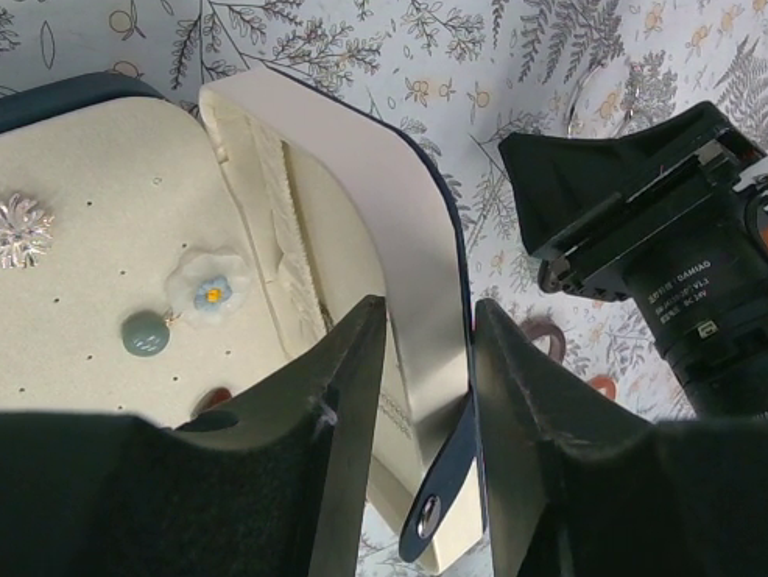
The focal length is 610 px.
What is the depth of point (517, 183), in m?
0.31
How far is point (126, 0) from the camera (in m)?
0.19
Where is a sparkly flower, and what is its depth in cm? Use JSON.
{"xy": [16, 231], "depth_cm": 17.0}
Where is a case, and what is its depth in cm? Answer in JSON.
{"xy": [8, 336], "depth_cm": 18.0}
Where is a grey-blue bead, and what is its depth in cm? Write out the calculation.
Location: (144, 329)
Edges: (145, 312), (145, 356)
Span in the image = 356 - 312 = 44 px
Physical span ≈ 1.5 cm
Depth = focal length · physical span / span in the image = 610 · 1.5 / 44 = 20.8 cm
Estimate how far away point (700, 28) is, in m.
0.41
